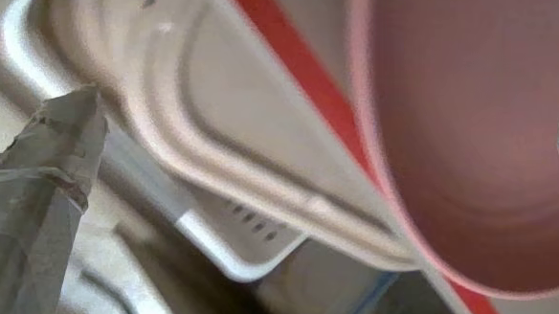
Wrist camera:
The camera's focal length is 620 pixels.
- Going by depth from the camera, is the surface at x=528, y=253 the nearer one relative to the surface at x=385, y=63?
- no
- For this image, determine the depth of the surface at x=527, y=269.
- Roughly 0.204 metres.
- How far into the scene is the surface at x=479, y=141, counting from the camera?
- The surface at x=479, y=141 sits about 0.195 metres away.
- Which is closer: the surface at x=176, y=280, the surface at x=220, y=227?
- Looks like the surface at x=220, y=227.
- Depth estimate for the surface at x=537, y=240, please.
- Roughly 0.214 metres.
